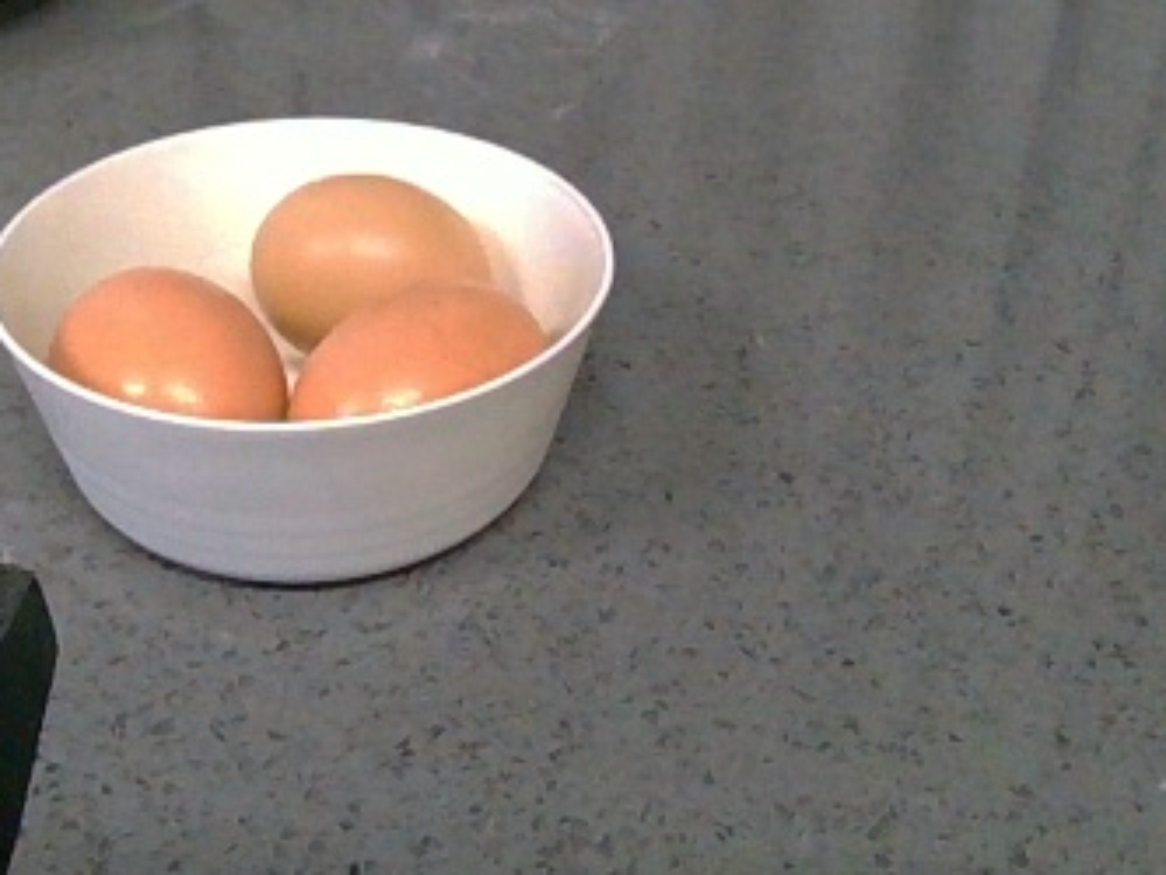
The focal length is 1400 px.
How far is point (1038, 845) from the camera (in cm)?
20.9
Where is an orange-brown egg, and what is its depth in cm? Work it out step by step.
Pixel: (169, 341)
Edges: (63, 318), (280, 362)
Size in pixels = sqrt((280 - 63)^2 + (362 - 318)^2) = 221 px
Real size ≈ 4.1 cm
Depth = focal length * real size / size in pixels = 1400 * 4.1 / 221 = 26.0 cm
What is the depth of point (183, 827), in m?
0.209
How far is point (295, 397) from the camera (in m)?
0.251
